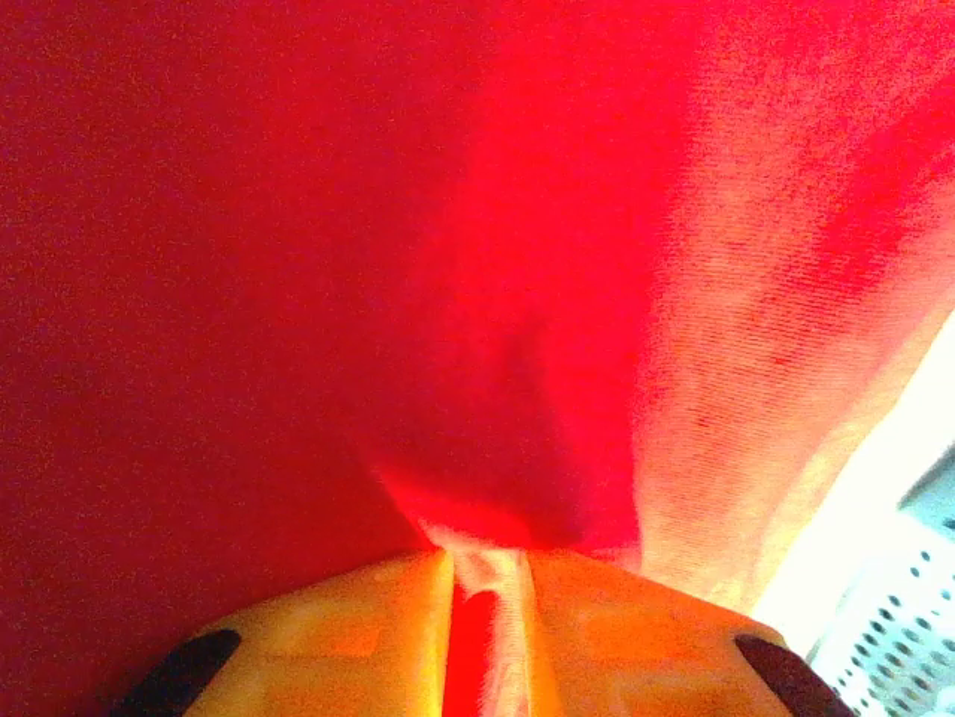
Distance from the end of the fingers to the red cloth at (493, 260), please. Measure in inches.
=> 2.0 in
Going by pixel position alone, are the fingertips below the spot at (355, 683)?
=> no
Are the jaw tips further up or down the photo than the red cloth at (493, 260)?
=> down
